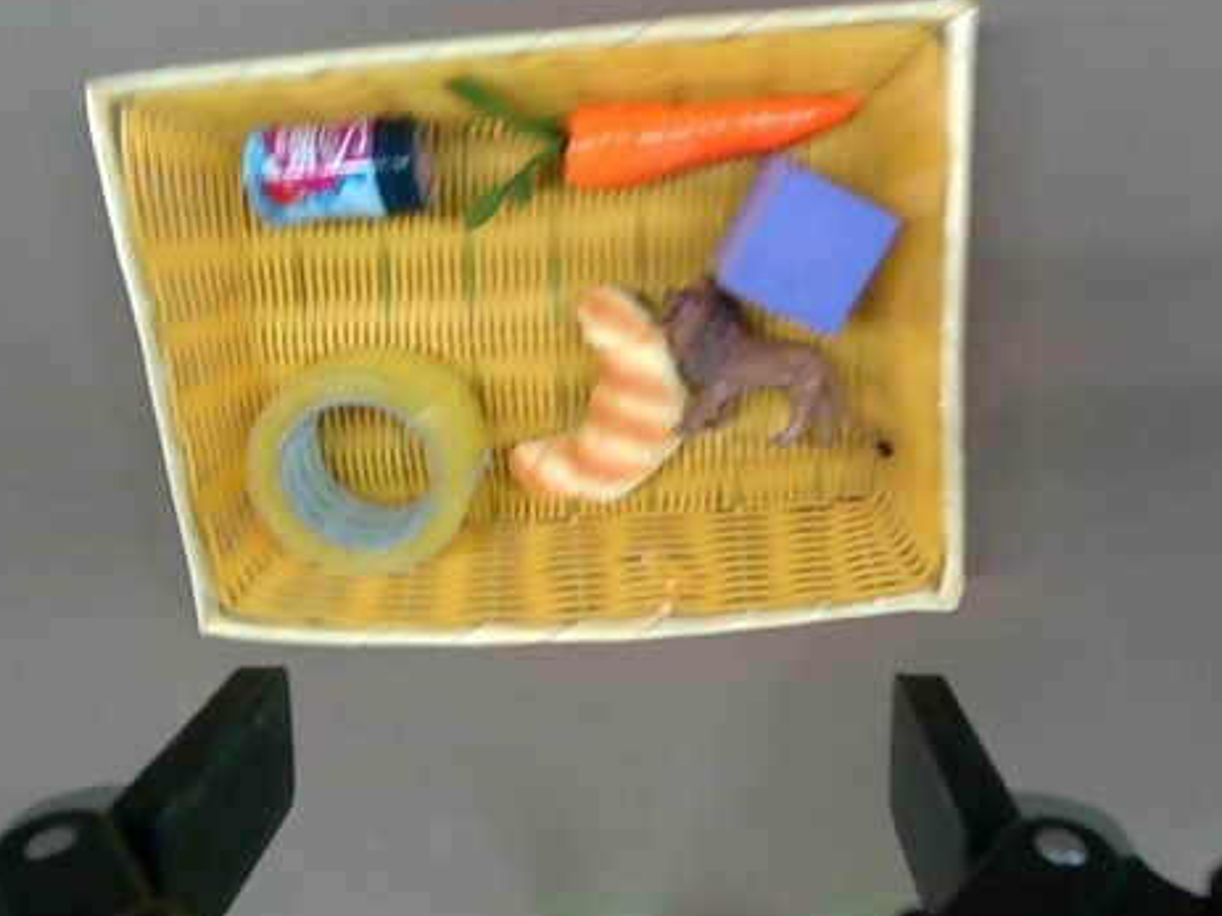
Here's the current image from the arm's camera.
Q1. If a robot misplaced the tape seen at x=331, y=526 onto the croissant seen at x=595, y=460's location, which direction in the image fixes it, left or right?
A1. left

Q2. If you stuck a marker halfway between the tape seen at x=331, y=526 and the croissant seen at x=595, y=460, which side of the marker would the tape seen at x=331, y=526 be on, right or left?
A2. left

